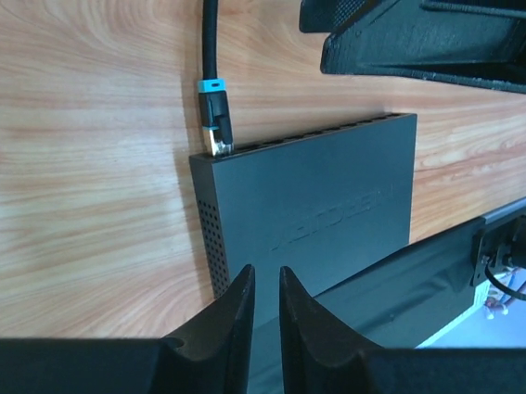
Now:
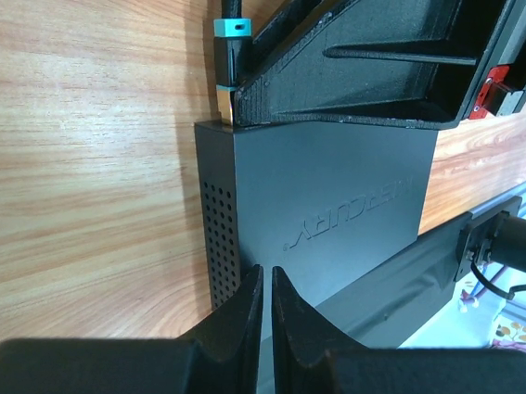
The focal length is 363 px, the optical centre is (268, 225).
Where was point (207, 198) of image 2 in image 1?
[199, 210]
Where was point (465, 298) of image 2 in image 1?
[492, 305]
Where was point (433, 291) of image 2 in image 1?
[447, 295]
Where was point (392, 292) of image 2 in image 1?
[397, 294]
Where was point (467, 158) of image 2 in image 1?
[468, 164]
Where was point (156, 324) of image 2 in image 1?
[164, 307]
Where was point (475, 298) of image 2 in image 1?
[504, 306]
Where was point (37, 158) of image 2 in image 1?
[69, 180]
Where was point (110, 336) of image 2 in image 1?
[127, 315]
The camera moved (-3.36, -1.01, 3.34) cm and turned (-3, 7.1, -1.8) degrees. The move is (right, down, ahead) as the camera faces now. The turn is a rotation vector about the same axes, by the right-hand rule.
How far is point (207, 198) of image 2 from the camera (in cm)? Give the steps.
Match in image 1: (199, 210)
Lens distortion: small
With the camera's turn undone = (199, 210) rotated by (3, -7.1, 1.8) degrees = (151, 187)
Parallax in x = 151 - 207 = -56 px
Pixels from centre = 151 - 268 = -117 px
Depth = (focal length * move right - pixels from centre * move ahead) / parallax = (363 * (-3.36) - (-117) * 3.34) / (-56) = (-1219.68 - (-390.78)) / (-56) = -828.9 / (-56) = 14.8 cm
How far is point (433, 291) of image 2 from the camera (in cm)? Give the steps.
Match in image 1: (447, 295)
Lens distortion: small
With the camera's turn undone = (447, 295) rotated by (3, -7.1, 1.8) degrees = (391, 277)
Parallax in x = 391 - 433 = -42 px
Pixels from centre = 391 - 268 = 123 px
Depth = (focal length * move right - pixels from centre * move ahead) / parallax = (363 * (-3.36) - 123 * 3.34) / (-42) = (-1219.68 - 410.82) / (-42) = -1630.5 / (-42) = 38.8 cm
